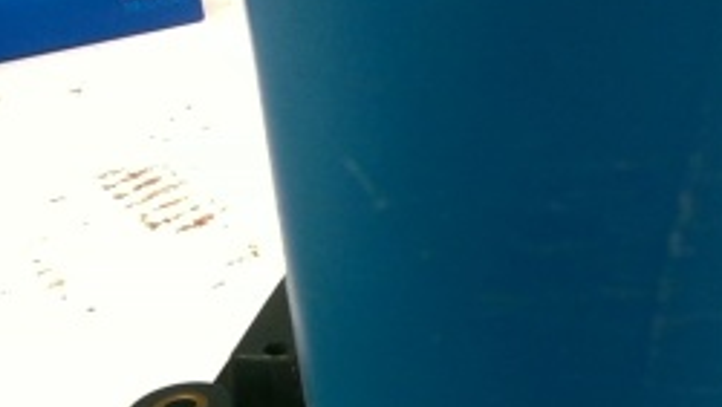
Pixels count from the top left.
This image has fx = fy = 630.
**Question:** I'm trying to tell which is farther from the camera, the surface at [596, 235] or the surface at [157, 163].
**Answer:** The surface at [157, 163].

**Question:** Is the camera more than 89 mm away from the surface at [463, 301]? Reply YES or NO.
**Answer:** NO.

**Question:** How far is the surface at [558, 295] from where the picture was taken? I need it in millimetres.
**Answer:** 43 mm.

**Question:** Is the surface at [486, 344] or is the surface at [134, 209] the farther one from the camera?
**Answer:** The surface at [134, 209].

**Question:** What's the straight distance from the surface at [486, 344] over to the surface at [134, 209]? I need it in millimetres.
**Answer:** 253 mm.

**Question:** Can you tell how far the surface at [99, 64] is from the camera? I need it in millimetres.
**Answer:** 438 mm.

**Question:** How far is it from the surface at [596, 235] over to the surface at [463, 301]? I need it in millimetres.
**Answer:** 11 mm.

